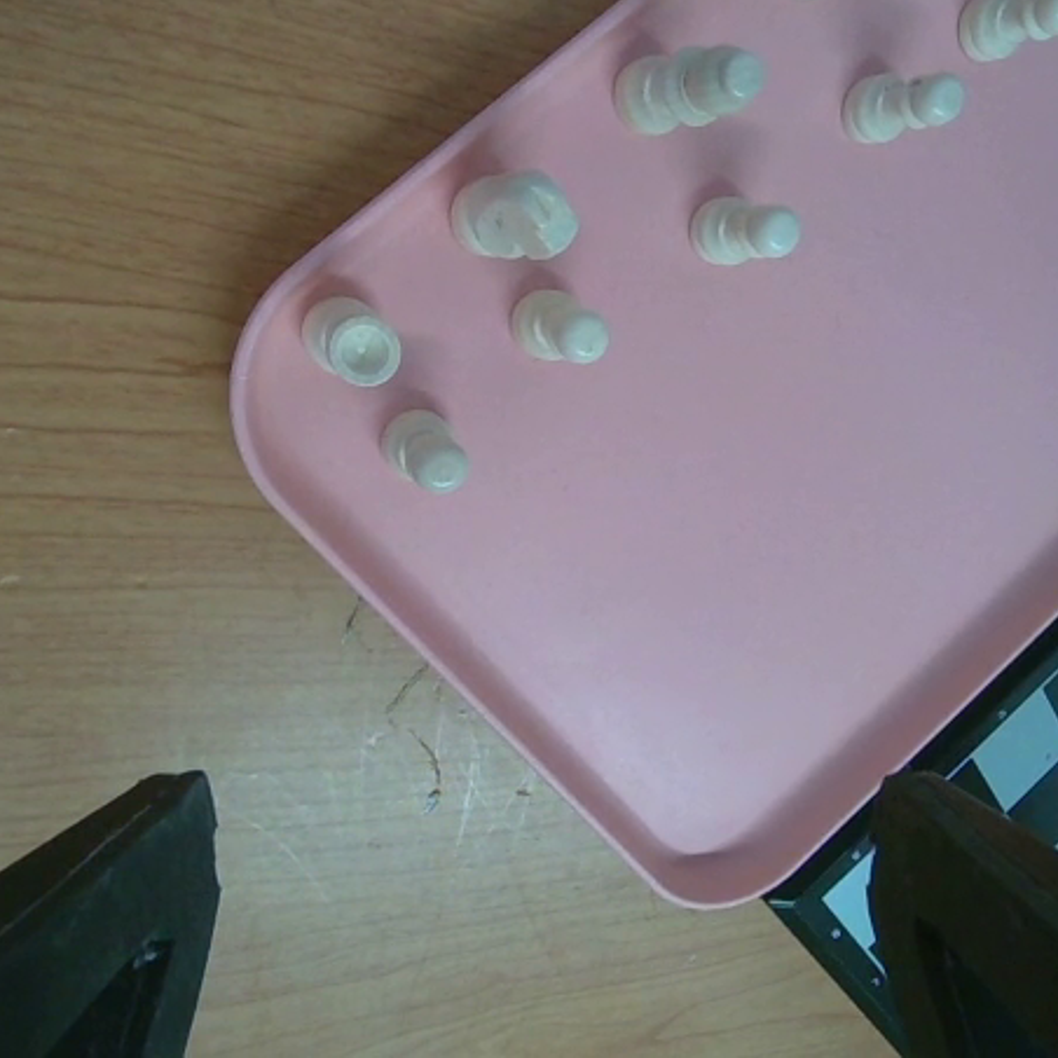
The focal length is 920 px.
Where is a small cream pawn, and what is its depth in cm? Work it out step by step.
Location: (883, 104)
Edges: (843, 107), (960, 107)
Size in the image = 960 - 843 = 117 px
True size ~ 2.8 cm
Depth = focal length * true size / size in the image = 920 * 2.8 / 117 = 22.0 cm
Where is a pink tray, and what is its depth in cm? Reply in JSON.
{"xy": [738, 553], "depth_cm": 24.7}
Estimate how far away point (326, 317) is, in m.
0.186
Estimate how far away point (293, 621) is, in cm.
21.0
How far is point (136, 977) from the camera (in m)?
0.081
